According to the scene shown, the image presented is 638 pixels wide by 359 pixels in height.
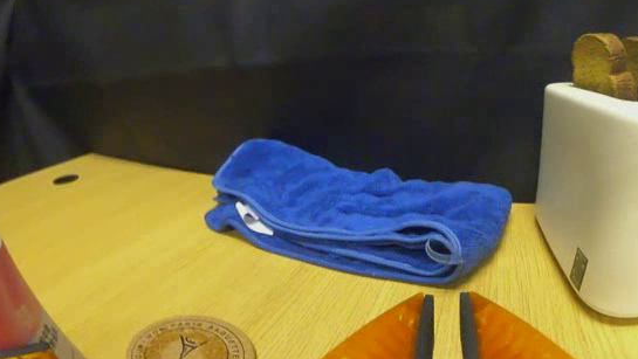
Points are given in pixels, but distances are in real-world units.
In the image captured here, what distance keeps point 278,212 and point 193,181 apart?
0.238 m

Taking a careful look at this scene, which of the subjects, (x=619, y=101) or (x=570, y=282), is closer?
(x=619, y=101)

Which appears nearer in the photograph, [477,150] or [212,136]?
[477,150]

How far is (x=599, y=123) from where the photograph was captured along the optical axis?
16.9 centimetres

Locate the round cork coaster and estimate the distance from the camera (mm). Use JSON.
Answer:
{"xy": [191, 358], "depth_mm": 193}

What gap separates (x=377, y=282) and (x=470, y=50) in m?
0.288

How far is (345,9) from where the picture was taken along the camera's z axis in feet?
1.278

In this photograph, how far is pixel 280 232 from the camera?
356 millimetres

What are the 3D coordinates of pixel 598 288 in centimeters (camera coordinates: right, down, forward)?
(16.8, 8.7, 17.9)

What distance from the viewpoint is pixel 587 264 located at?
19.0cm

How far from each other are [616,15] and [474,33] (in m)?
0.173

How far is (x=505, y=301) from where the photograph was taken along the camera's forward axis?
0.232 meters

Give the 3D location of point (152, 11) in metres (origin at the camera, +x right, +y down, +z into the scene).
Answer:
(-0.289, -0.277, 0.498)

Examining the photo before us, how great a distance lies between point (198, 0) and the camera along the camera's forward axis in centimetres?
46.1

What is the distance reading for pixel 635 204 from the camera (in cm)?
14.5

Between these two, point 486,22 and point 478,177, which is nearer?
point 486,22

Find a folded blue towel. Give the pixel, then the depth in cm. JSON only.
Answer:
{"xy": [358, 220], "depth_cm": 33.8}

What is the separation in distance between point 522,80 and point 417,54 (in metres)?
0.124

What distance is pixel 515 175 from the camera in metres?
0.394

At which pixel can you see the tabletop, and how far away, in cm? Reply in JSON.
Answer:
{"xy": [347, 290], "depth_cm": 27.6}
